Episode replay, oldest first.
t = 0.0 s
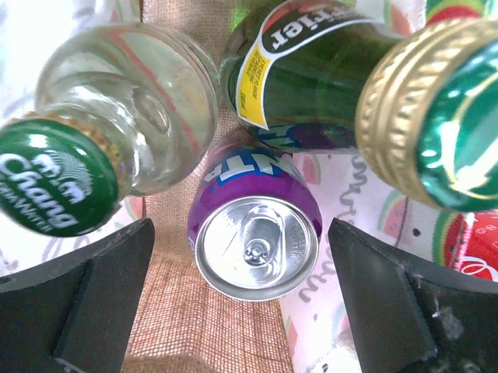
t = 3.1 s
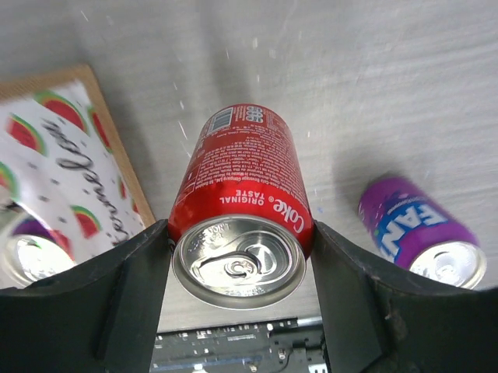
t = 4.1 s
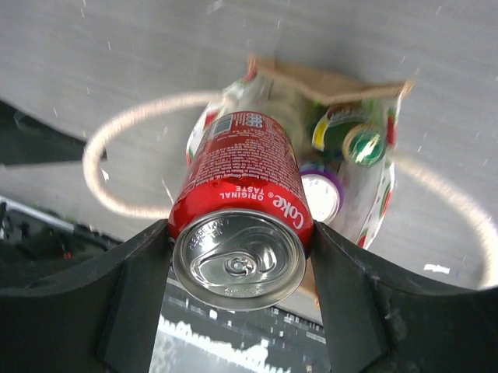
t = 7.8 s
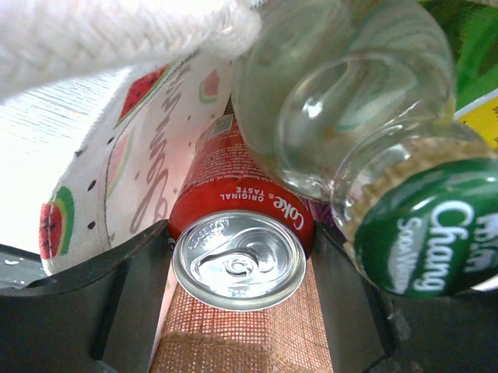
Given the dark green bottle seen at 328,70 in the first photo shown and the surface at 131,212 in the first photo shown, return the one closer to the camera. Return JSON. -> {"result": "dark green bottle seen at 328,70 in the first photo shown"}
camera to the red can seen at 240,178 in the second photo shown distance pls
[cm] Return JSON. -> {"result_cm": 12.0}
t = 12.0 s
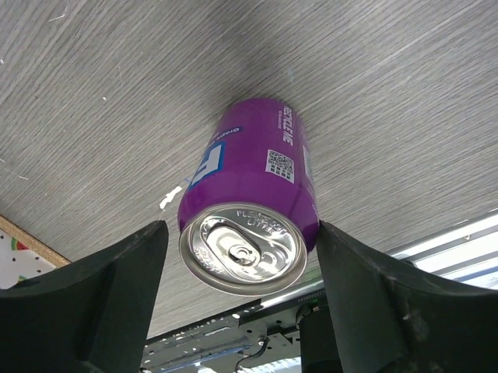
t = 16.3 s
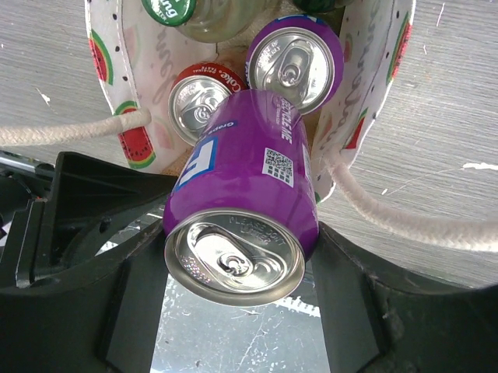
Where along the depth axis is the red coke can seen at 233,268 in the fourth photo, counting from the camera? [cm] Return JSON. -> {"result_cm": 12.4}
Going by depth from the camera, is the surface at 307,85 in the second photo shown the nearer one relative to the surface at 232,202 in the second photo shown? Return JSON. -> {"result": false}
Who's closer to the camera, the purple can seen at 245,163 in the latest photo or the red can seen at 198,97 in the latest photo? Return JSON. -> {"result": "purple can"}
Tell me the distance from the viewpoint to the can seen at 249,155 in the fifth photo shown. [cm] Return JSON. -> {"result_cm": 13.2}
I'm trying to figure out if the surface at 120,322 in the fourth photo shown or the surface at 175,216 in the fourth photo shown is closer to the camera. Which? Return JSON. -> {"result": "surface at 120,322 in the fourth photo shown"}
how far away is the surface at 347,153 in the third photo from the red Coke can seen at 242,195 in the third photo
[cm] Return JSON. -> {"result_cm": 12.9}
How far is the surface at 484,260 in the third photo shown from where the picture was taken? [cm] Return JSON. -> {"result_cm": 39.3}
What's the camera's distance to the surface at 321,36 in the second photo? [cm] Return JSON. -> {"result_cm": 26.1}
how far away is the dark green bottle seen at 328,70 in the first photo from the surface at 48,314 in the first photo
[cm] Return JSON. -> {"result_cm": 8.8}
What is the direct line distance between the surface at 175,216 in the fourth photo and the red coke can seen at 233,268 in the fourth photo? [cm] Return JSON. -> {"result_cm": 3.2}
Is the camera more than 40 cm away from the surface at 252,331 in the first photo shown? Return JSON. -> {"result": false}
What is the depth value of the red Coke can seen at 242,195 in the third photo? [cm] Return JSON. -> {"result_cm": 11.4}
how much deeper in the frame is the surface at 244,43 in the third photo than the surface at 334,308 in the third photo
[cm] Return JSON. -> {"result_cm": 27.7}
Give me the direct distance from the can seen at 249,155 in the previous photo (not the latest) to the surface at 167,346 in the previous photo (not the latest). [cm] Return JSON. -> {"result_cm": 36.9}
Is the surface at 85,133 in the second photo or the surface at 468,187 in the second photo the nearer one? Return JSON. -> {"result": "surface at 85,133 in the second photo"}
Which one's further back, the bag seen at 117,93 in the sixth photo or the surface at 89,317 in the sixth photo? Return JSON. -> {"result": "bag seen at 117,93 in the sixth photo"}
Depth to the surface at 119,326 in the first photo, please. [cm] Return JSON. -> {"result_cm": 11.2}
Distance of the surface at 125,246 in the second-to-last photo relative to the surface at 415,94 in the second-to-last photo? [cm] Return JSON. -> {"result_cm": 19.1}
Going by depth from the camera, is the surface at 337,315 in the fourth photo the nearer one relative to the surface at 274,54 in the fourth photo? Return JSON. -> {"result": false}
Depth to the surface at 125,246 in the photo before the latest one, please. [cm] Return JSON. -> {"result_cm": 10.6}
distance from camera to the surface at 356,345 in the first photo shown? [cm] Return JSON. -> {"result_cm": 11.8}
